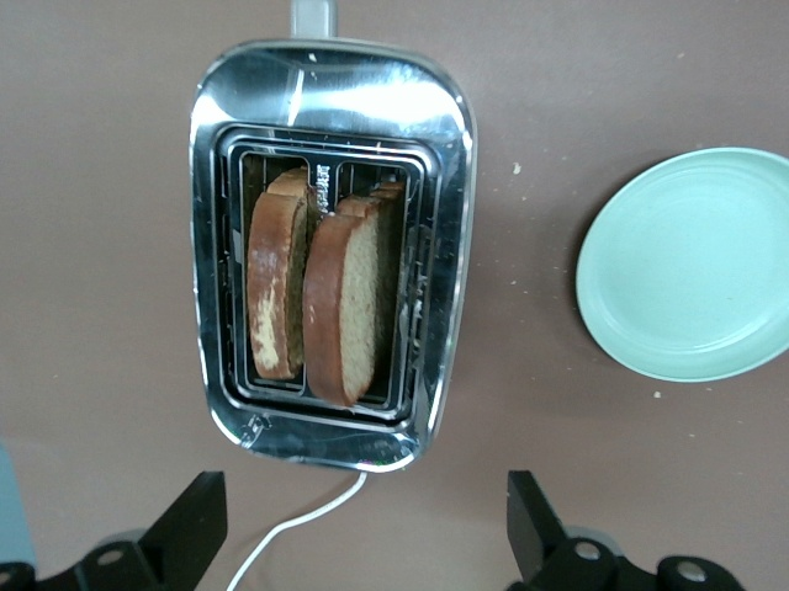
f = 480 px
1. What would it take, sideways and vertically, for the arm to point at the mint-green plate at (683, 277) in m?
Right 0.254 m and up 0.061 m.
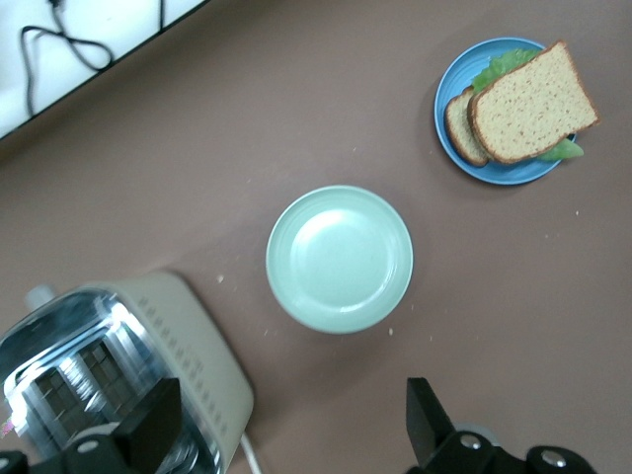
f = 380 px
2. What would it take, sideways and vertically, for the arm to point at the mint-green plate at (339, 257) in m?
Right 0.037 m and up 0.008 m.
